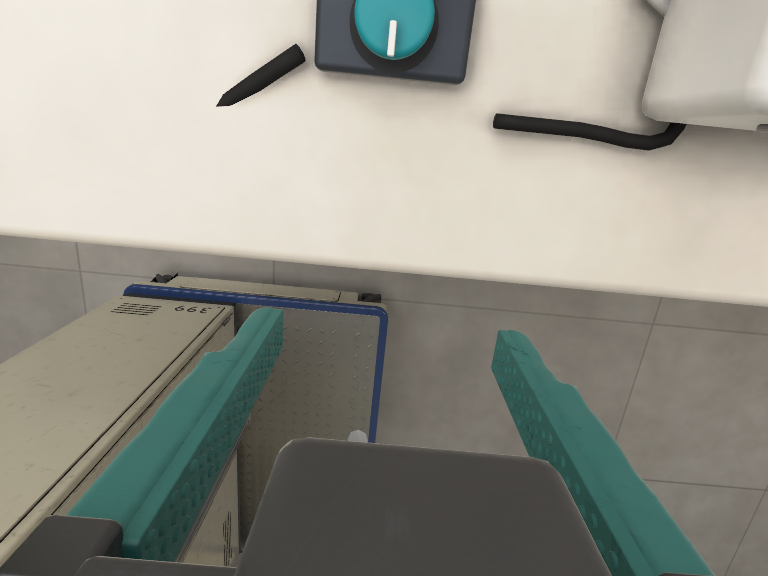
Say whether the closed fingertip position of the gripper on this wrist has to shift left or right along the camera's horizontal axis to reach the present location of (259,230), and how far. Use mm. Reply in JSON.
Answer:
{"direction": "left", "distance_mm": 97}

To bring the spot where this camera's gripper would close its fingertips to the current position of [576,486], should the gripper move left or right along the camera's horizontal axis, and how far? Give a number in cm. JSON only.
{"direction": "right", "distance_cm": 3.9}

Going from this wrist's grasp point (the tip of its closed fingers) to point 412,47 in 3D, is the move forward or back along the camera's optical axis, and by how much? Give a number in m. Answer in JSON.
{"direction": "forward", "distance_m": 0.087}

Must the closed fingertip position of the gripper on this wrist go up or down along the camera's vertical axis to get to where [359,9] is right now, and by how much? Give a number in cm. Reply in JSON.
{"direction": "up", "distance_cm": 17.7}

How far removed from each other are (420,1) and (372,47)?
0.116 ft

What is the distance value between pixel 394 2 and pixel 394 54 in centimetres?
2.6

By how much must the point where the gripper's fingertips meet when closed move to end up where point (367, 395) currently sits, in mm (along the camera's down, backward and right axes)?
(239, -885, -42)

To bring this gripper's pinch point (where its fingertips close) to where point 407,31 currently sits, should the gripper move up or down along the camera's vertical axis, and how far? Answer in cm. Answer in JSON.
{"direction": "up", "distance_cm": 16.7}

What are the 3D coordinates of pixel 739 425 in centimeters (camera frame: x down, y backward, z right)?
(39.4, -125.5, 101.9)

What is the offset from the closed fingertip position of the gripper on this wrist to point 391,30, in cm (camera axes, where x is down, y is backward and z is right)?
(-16.5, -8.0, 0.2)

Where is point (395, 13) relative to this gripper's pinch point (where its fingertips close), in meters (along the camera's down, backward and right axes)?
(-0.175, -0.081, 0.004)

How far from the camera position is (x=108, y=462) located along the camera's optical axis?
52.4 centimetres

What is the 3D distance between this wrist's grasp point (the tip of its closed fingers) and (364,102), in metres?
0.20

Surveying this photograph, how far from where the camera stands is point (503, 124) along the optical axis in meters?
0.30

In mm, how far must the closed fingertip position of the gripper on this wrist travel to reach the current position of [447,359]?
1059

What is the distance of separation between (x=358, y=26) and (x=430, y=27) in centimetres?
4.1

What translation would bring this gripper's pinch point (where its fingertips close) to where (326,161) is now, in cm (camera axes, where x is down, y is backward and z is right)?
(-11.1, -15.0, -4.4)

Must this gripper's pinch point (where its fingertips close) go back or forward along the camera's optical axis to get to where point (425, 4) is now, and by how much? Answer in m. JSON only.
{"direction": "forward", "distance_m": 0.079}

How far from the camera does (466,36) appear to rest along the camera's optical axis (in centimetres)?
27.8

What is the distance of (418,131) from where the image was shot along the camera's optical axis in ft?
1.02
